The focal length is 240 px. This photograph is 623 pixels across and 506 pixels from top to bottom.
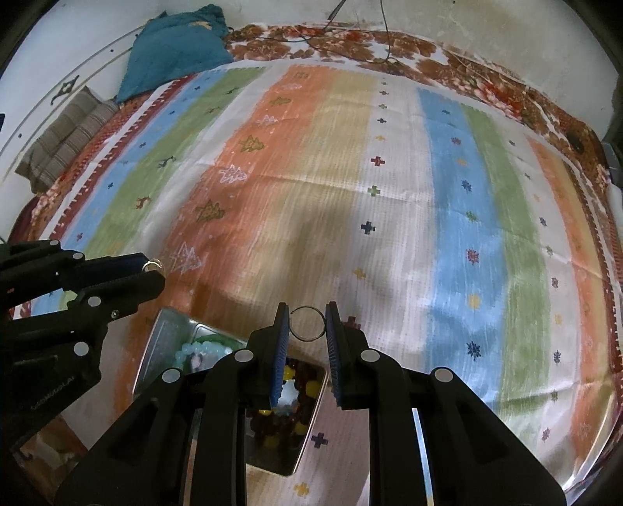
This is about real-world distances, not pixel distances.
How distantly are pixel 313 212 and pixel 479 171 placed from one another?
0.295m

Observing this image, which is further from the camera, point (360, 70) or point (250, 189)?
point (360, 70)

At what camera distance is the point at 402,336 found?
0.694ft

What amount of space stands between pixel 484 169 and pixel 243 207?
393mm

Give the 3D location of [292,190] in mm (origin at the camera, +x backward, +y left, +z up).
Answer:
(-294, 24, 81)

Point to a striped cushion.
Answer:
[64,134]

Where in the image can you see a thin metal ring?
(308, 324)

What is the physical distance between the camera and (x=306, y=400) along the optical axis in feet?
0.568

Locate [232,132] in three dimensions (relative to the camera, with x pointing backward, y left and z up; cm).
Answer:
(-35.0, 13.1, 20.4)

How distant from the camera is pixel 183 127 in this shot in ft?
1.232

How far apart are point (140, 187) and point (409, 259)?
410 mm

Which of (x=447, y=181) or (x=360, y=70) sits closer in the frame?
(x=447, y=181)

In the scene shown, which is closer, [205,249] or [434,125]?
[205,249]

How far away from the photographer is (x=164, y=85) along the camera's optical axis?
0.483 meters

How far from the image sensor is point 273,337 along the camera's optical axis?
0.090 metres

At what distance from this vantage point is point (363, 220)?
0.890ft

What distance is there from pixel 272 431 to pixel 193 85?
746 millimetres

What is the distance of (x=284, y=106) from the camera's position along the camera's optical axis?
15.02 inches

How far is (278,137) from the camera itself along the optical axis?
1.119ft
